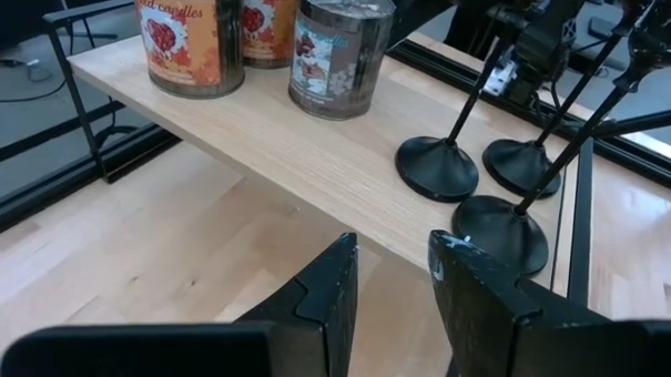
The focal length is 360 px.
The distance from the camera to the candle stick holder at x=499, y=225 comes out to 23.7 cm.
The approach-axis offset between the TCP and the orange-filled jar at x=270, y=1 is 22.7 cm.
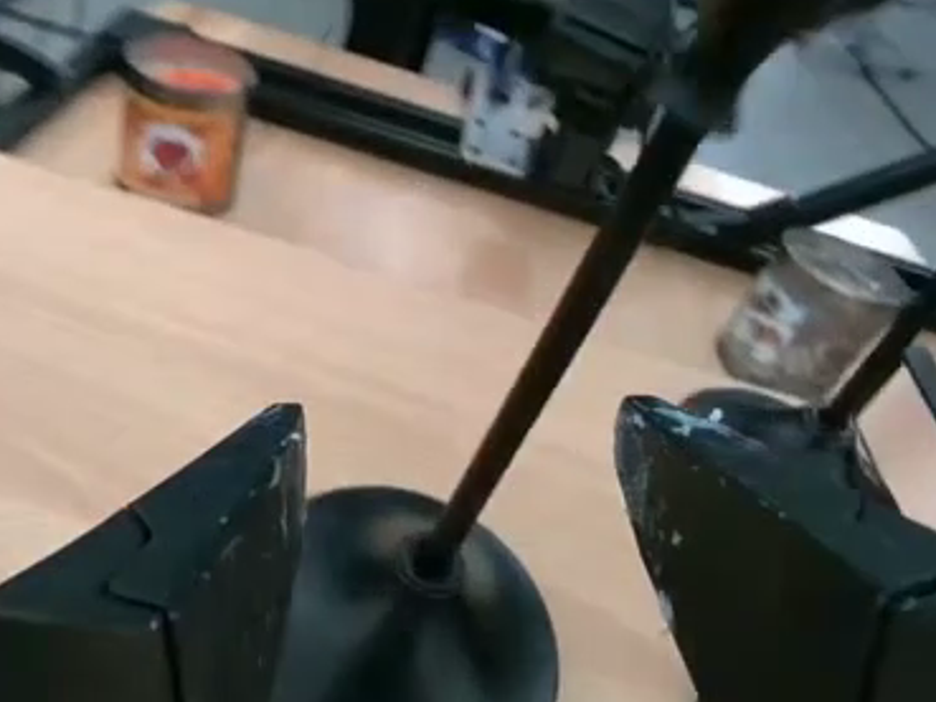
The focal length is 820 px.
The distance from the camera to the orange-filled jar comes out to 47.1 cm.
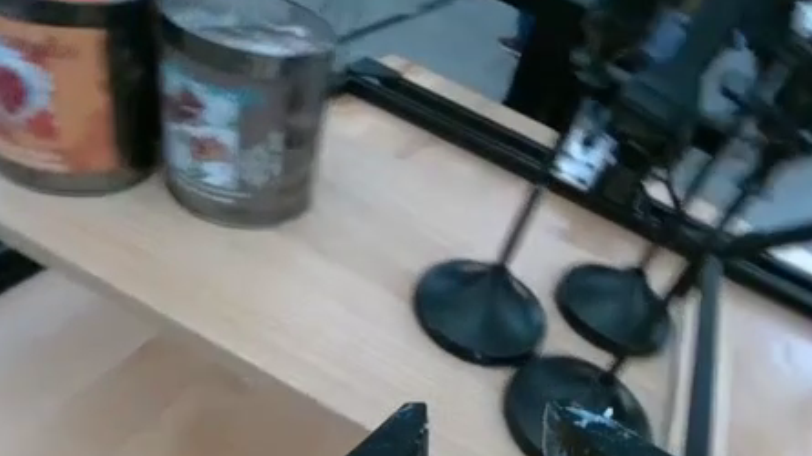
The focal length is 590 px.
The distance from the camera to the orange-filled jar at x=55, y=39 comes out to 22.5 cm.
